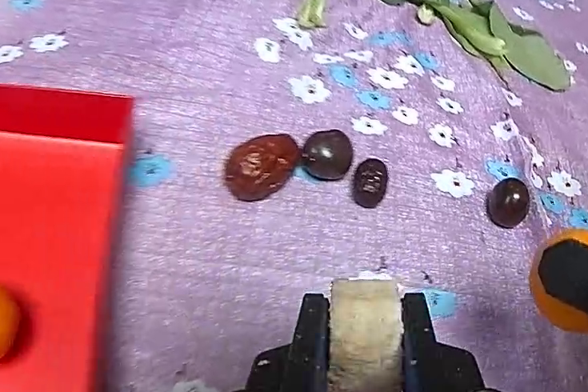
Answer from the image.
For the wrinkled red date at <257, 170>, the width is 2.8 cm.
In real life, the wrinkled red date at <257, 170> is about 4.1 cm long.
The estimated width of the dark round fruit at <328, 152> is 2.7 cm.
